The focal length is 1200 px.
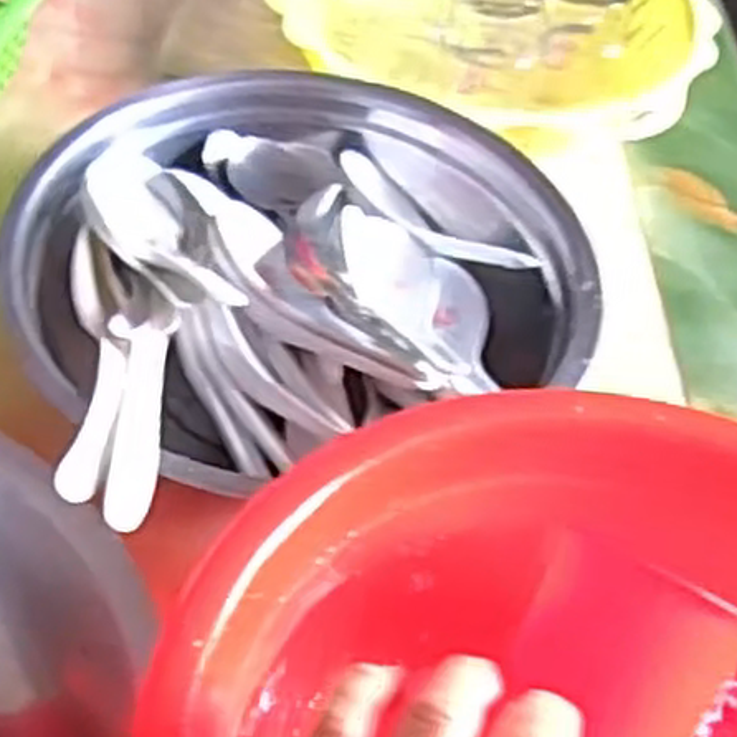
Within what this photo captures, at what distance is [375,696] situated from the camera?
12.16 inches

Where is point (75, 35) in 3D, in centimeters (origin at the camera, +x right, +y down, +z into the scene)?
(-18.3, -20.8, 72.8)

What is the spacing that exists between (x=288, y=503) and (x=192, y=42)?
1.307ft

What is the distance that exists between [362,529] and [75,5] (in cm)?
45.2

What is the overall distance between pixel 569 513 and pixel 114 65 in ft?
1.369

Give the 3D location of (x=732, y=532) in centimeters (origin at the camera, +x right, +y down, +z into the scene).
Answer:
(13.1, 6.0, 46.4)

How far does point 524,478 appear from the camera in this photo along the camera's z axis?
1.538 feet

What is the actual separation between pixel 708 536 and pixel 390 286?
185 millimetres

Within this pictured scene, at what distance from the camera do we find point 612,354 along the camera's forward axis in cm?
62.5

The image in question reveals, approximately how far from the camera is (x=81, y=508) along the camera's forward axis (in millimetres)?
427

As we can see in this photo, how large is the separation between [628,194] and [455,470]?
0.282 metres

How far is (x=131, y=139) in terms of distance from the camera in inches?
23.22

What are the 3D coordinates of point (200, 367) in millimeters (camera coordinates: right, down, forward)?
(-73, 0, 515)

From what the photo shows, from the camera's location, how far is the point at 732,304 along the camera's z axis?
25.34 inches

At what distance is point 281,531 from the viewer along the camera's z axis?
40.9 centimetres

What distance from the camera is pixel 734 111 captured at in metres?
0.751

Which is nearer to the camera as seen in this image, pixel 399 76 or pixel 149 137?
pixel 149 137

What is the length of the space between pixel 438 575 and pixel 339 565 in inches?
1.51

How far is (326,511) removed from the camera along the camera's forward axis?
436 mm
